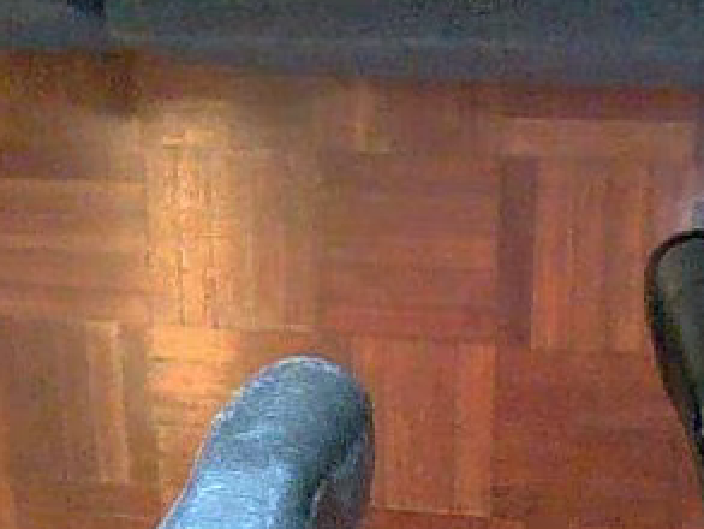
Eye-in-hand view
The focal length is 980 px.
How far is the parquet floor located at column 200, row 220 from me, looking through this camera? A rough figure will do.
72 centimetres
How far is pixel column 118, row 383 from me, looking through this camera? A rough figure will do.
76 centimetres
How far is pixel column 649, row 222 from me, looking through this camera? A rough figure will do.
63 centimetres
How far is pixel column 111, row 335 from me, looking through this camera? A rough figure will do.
76 centimetres
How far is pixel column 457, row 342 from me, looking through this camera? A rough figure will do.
68 centimetres
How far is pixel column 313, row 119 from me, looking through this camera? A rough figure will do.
69 centimetres
